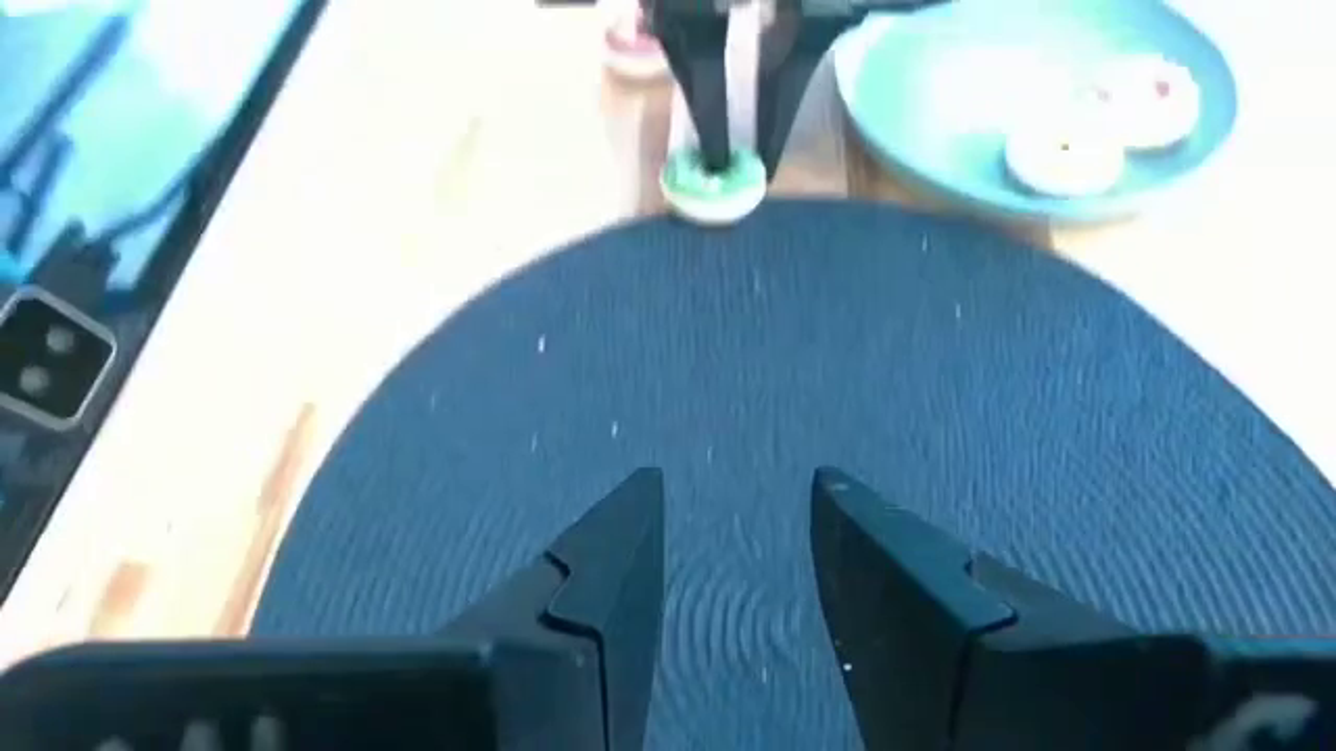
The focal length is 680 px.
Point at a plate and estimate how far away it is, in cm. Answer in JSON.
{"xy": [944, 69], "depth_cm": 34.6}
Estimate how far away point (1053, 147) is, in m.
0.296
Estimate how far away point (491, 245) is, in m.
0.311
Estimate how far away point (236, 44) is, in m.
0.405
